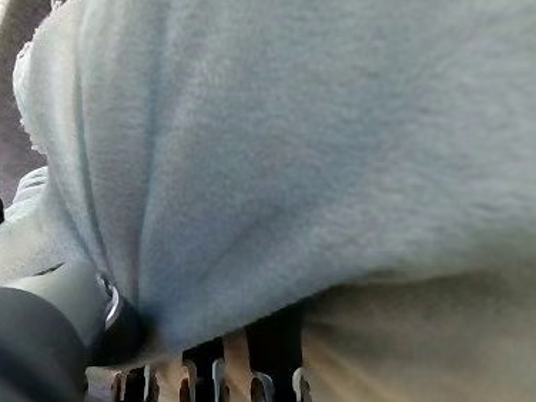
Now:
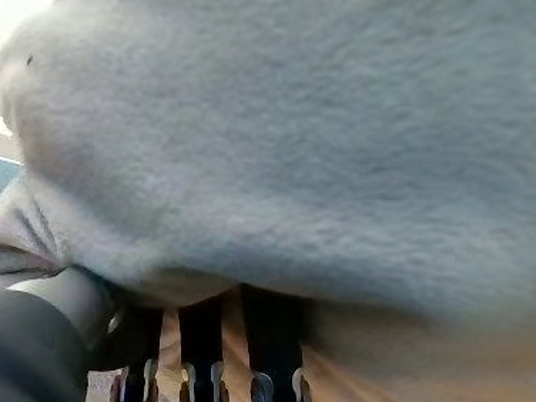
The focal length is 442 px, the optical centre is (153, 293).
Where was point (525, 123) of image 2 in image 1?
out of view
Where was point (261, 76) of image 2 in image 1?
out of view
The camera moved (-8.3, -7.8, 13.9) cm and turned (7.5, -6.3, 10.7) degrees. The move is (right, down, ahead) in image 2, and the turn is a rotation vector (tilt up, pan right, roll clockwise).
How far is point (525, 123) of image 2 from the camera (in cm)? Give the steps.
Same point in image 1: out of view, so can't triangulate
Depth by eye ≈ 8.0 cm
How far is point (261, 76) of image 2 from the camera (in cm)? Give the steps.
Same point in image 1: out of view, so can't triangulate
Depth by eye ≈ 9.6 cm
